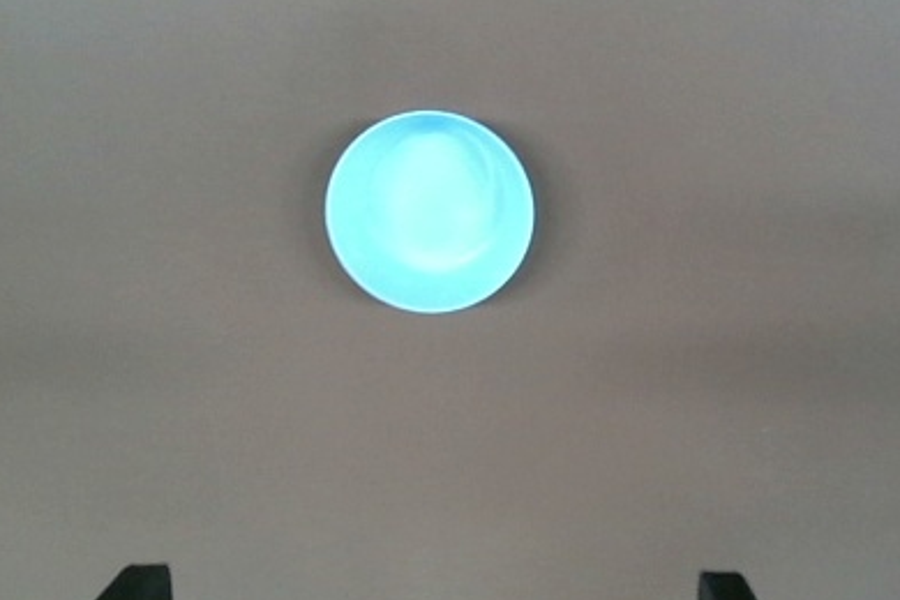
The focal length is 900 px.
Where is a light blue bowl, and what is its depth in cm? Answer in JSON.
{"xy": [432, 211], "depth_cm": 56.3}
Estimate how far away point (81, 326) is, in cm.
58.3
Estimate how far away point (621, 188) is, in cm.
56.1
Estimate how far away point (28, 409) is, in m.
0.599
